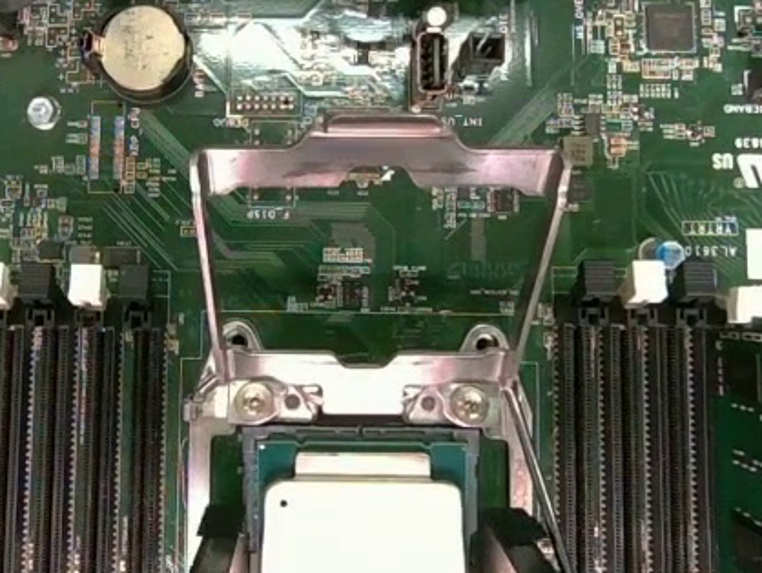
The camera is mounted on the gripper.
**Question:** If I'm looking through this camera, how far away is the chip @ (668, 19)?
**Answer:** Depth: 168 mm.

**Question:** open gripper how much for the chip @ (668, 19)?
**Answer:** I'd put it at 11 mm.

